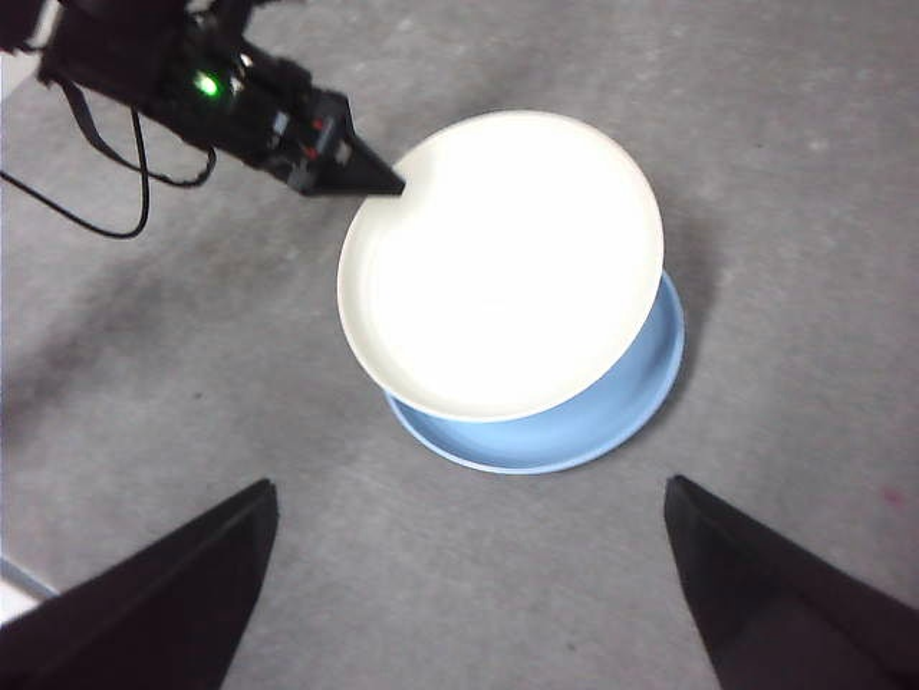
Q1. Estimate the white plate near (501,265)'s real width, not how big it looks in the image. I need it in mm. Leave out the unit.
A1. 193

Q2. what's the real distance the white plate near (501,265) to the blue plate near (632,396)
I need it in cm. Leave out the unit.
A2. 11.5

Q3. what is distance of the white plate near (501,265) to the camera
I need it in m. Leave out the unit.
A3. 0.402

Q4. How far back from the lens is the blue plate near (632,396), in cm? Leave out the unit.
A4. 40.4

